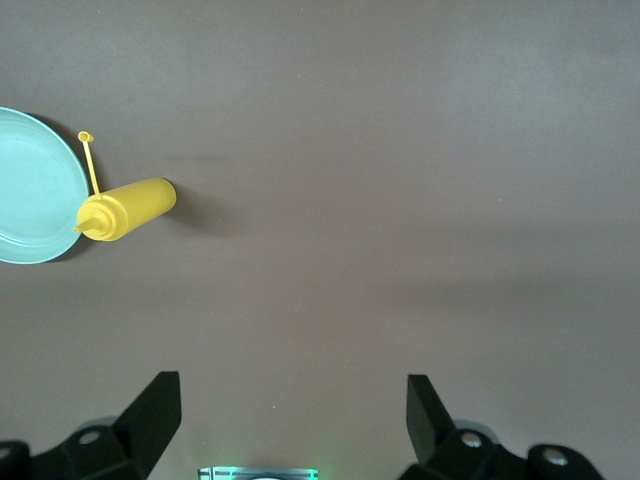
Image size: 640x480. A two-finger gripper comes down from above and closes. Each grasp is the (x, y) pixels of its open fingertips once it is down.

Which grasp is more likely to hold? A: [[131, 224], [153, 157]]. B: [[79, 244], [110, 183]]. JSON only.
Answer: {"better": "B", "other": "finger_hits_object"}

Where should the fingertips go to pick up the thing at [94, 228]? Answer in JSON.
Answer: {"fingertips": [[78, 196], [126, 237]]}

